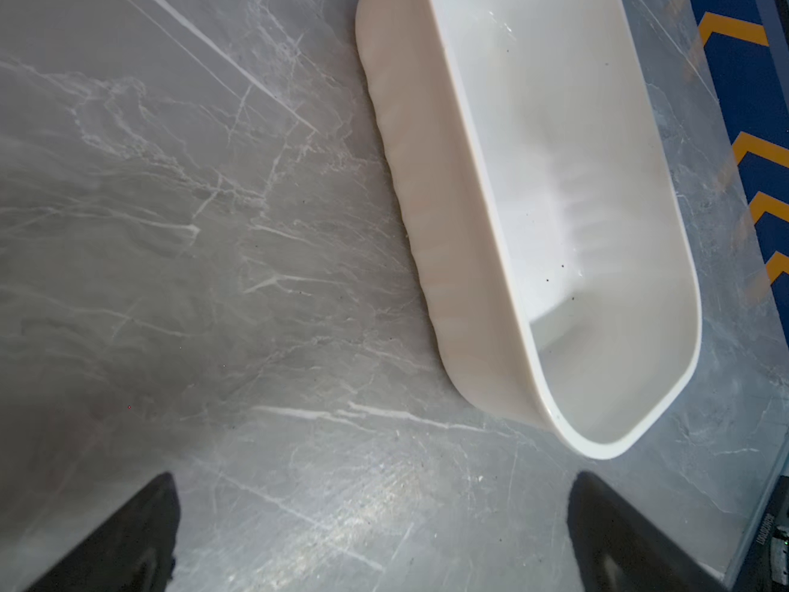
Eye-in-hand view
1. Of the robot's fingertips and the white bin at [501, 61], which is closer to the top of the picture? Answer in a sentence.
The white bin at [501, 61] is nearer the top of the picture than the robot's fingertips.
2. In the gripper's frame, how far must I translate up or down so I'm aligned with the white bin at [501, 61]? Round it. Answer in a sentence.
The up/down move of the end effector in its own frame that lines it up with the white bin at [501, 61] is 8 centimetres up.
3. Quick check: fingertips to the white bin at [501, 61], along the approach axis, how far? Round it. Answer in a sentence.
The approach depth from the fingertips to the white bin at [501, 61] is about 23 centimetres.
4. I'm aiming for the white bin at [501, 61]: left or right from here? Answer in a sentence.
With respect to the fingers, the white bin at [501, 61] is located on the right.
